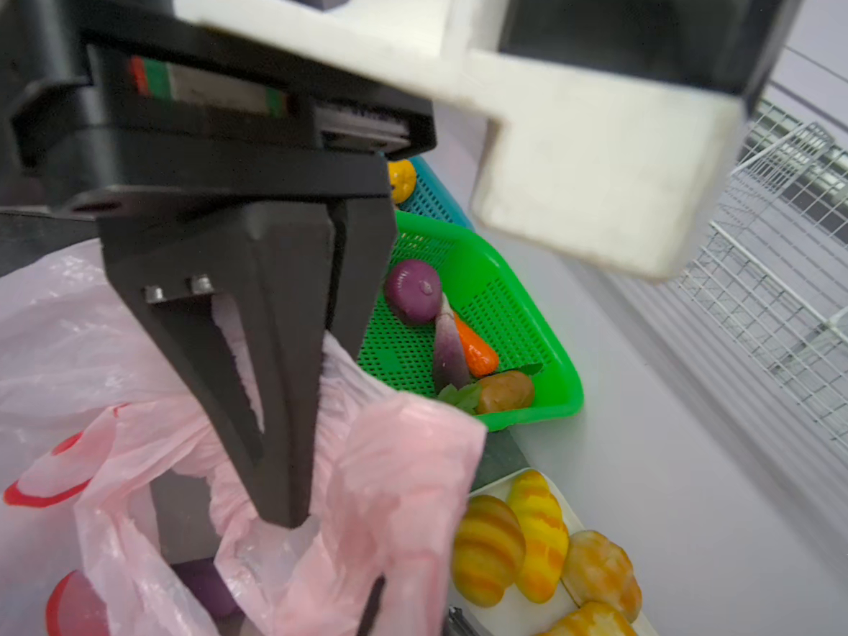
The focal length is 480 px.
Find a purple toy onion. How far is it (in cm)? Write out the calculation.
Position in the image: (413, 280)
Endpoints: (408, 260), (419, 324)
Apparent span = √((419 − 408)² + (324 − 260)²) = 65 px
Real span ≈ 7.2 cm
Depth = focal length × real span / apparent span = 480 × 7.2 / 65 = 53.2 cm
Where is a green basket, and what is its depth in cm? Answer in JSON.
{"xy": [489, 298], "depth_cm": 63.8}
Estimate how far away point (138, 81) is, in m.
0.074
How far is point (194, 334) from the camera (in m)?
0.124
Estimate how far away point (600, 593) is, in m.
0.435
